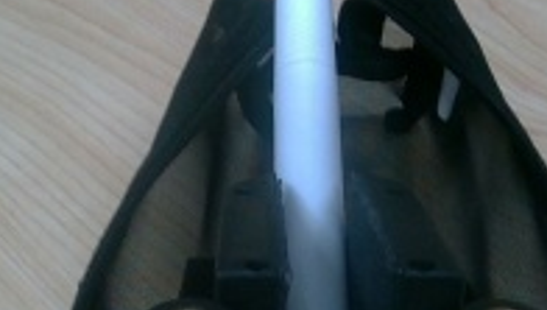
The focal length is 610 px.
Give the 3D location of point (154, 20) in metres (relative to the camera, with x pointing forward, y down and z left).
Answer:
(0.250, -0.054, 0.049)

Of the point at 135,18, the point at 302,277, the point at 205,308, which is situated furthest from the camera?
the point at 135,18

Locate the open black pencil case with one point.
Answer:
(149,188)

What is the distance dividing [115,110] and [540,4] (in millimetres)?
164

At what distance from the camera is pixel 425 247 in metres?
0.080

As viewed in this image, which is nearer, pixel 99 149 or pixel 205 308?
pixel 205 308

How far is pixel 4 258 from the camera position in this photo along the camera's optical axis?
7.80 inches

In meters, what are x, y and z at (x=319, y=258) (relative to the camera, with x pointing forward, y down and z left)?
(0.098, 0.017, -0.007)

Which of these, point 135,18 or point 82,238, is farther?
point 135,18

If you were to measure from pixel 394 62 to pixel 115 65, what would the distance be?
0.110 m

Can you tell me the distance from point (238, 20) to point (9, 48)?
5.58 inches

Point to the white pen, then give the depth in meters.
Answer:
(308, 188), 0.108 meters

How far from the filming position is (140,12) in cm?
25.3

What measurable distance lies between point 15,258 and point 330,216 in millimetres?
136

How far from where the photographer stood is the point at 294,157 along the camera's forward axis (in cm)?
11.3

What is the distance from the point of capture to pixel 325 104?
0.123m

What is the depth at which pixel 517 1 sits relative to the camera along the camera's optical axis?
0.237 meters

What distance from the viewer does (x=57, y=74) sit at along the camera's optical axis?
0.240 meters

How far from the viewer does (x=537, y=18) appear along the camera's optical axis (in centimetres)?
23.2
